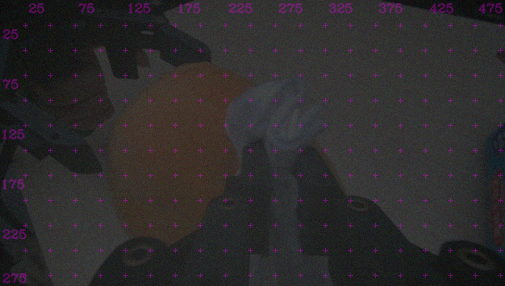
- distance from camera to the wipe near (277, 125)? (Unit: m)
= 0.09
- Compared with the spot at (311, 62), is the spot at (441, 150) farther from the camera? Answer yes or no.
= no
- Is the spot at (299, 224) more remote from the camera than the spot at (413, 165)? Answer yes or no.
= no
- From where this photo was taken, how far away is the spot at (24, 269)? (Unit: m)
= 0.29
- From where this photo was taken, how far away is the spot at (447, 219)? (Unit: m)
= 0.19
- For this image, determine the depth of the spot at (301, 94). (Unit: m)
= 0.11
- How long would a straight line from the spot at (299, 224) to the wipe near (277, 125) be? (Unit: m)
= 0.03
